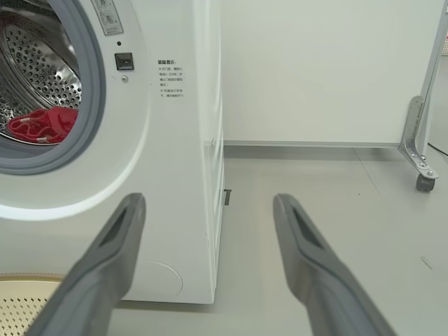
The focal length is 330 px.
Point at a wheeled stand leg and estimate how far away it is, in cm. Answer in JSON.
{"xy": [426, 179], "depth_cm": 88.8}
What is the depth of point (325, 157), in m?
1.13
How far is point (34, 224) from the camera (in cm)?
52.7
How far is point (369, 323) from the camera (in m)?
0.07
